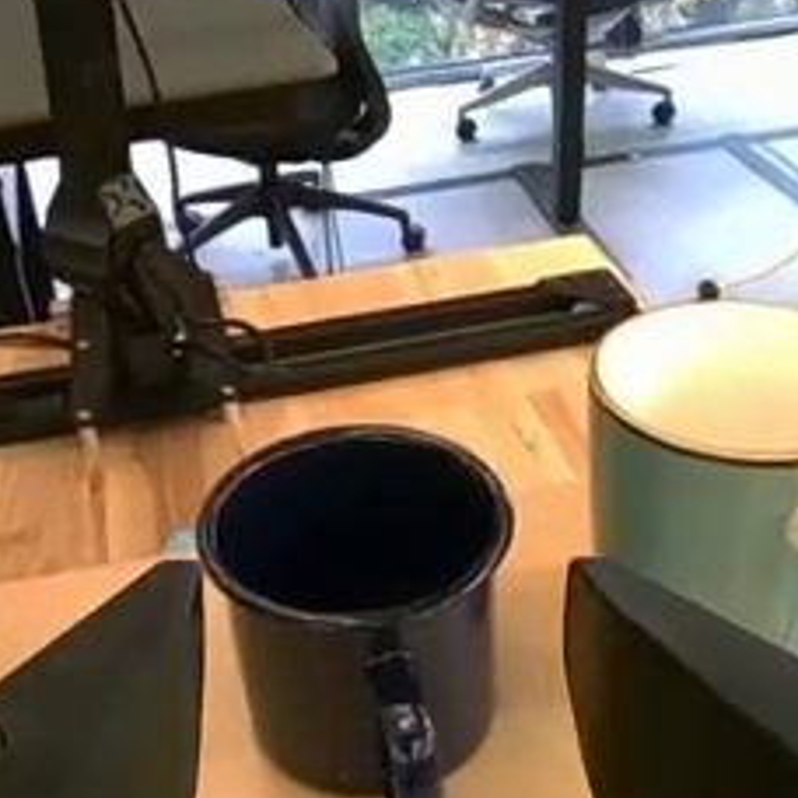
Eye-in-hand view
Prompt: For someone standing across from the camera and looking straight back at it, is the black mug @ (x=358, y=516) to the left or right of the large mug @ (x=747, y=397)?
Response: right

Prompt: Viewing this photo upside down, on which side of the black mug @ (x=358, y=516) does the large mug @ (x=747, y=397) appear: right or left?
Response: left

